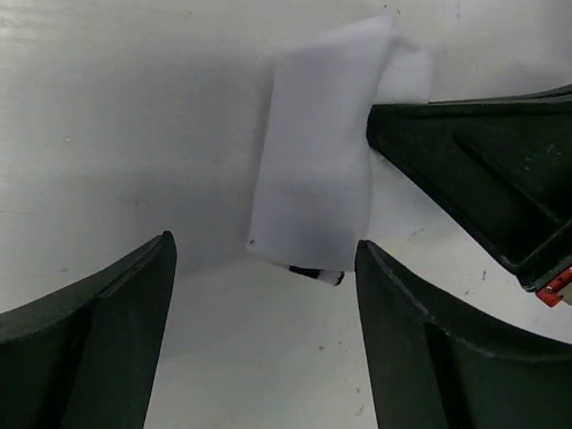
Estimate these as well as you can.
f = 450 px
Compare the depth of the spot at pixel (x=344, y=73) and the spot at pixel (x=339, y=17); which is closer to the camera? spot at pixel (x=344, y=73)
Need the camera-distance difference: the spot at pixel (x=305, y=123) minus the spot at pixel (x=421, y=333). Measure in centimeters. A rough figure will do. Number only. 8
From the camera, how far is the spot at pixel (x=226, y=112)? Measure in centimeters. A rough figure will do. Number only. 18
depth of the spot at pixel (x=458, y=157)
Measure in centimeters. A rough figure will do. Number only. 17
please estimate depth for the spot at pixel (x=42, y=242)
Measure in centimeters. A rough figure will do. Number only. 16
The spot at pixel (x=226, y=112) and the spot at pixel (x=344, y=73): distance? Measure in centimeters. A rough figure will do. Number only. 5
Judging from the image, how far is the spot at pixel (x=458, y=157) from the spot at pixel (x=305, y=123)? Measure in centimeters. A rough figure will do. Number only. 6
